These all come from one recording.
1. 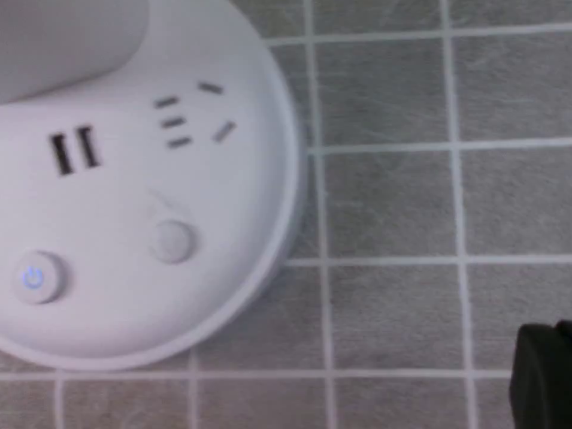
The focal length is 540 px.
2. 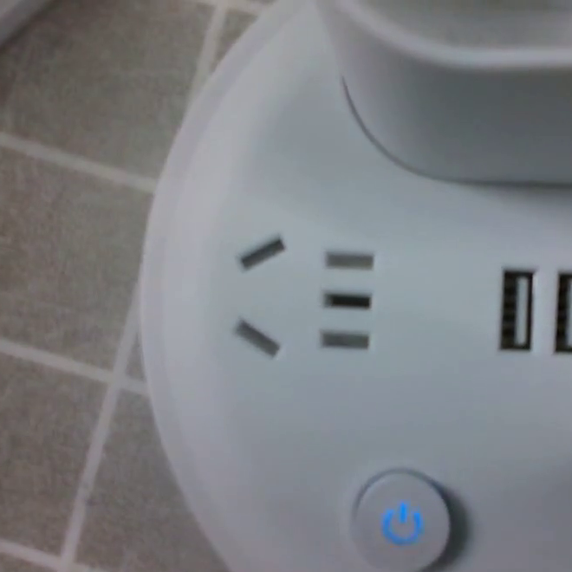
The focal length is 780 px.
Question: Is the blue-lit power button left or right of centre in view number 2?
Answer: Right

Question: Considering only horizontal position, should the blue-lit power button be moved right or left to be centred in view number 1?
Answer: Right

